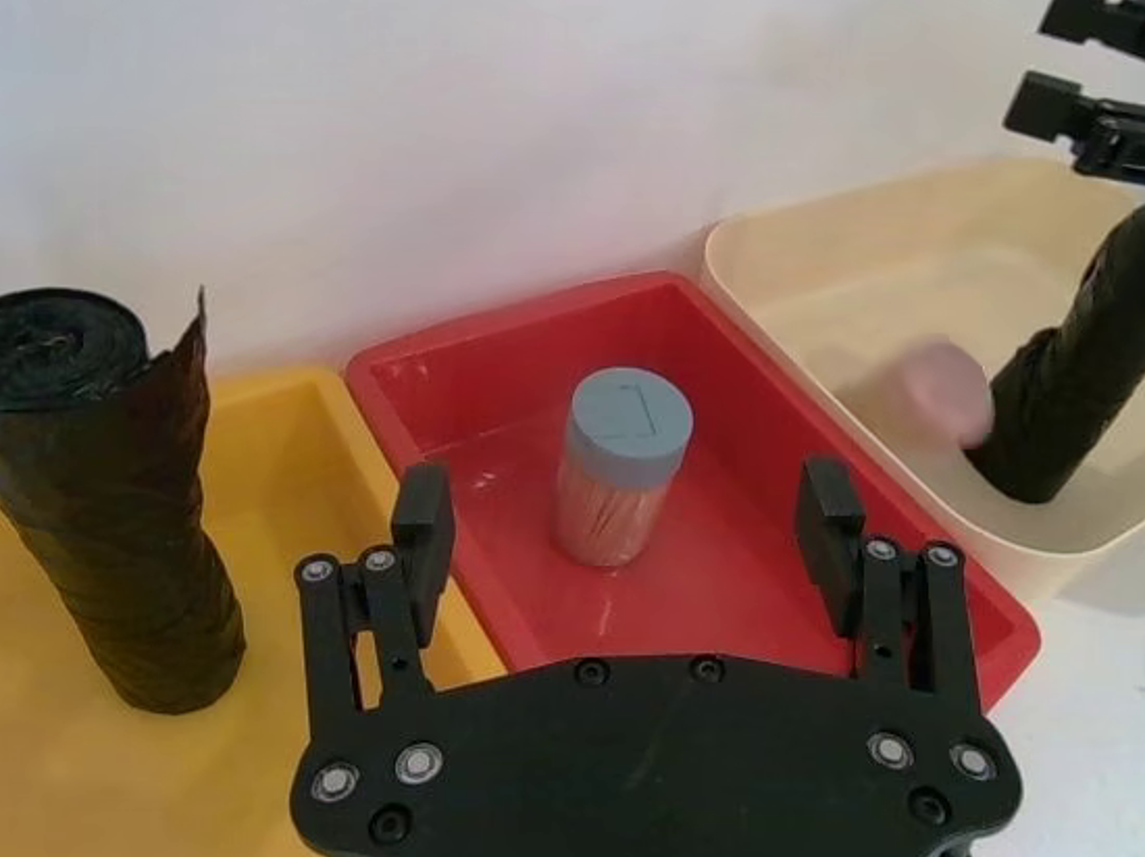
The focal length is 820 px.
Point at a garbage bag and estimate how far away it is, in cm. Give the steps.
Pixel: (1096, 348)
Opposite edges: (1063, 324), (1140, 384)
Apparent size = sqrt((1140 - 1063)^2 + (384 - 324)^2) = 98 px
True size: about 4.8 cm
Distance = focal length * true size / apparent size = 820 * 4.8 / 98 = 40.2 cm
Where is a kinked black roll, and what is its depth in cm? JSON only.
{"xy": [107, 506], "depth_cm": 21.1}
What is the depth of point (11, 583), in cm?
30.5
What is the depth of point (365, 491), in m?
0.313
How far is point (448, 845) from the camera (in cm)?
9.5
